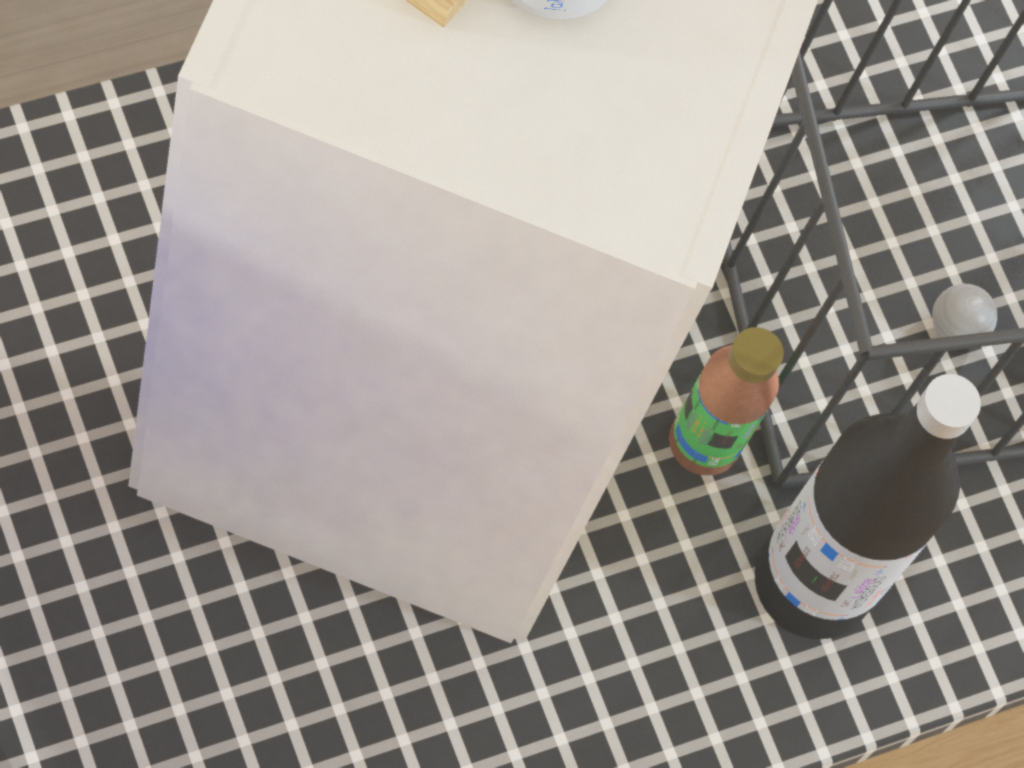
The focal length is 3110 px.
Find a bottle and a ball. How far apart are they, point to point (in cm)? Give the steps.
Bottle: at (727, 403), depth: about 183.6 cm
Ball: at (964, 311), depth: about 196.1 cm
Offset in the image plane: about 16.8 cm
Depth offset = 196.1 - 183.6 = 12.5 cm
Total distance = sqrt(offset in the image plane^2 + depth offset^2) = sqrt(16.8^2 + 12.5^2) = 20.9 cm
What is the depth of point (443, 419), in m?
1.613
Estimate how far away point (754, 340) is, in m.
1.811
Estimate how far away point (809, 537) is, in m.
1.796
